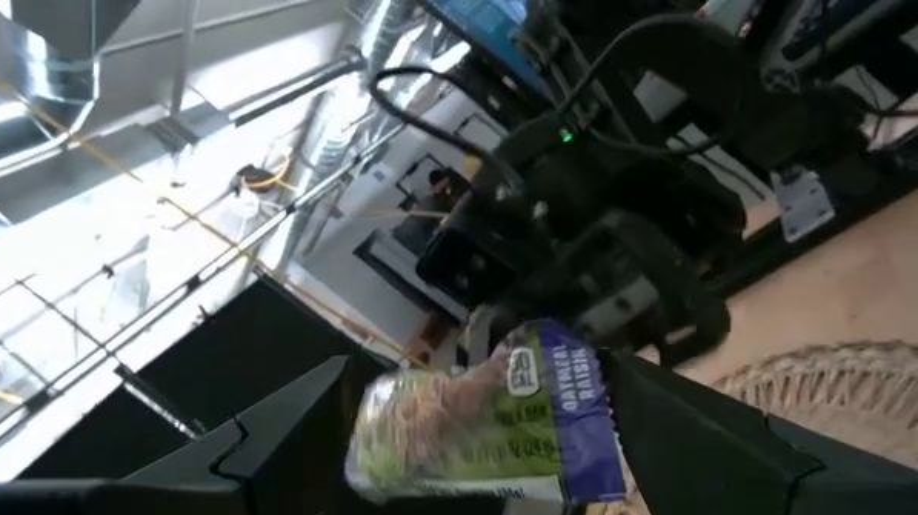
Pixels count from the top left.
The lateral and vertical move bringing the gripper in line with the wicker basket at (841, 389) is 31.3 centimeters right and 15.7 centimeters down.
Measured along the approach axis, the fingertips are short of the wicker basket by 24.0 centimeters.
